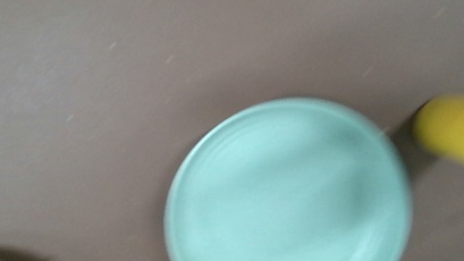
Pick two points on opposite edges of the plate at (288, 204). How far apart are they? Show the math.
Actual size: about 20.2 cm
Edge pixels: (170, 255), (404, 173)
Size in the image = sqrt((404 - 170)^2 + (255 - 173)^2) = 248 px
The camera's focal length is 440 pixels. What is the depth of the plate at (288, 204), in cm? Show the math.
Distance from the camera = focal length * actual size / size in the image = 440 * 20.2 / 248 = 35.8 cm
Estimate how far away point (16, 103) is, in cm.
36.0
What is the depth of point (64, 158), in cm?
37.1
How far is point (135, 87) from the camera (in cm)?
36.1
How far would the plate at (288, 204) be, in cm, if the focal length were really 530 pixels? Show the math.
Distance from the camera = focal length * actual size / size in the image = 530 * 20.2 / 248 = 43.2 cm
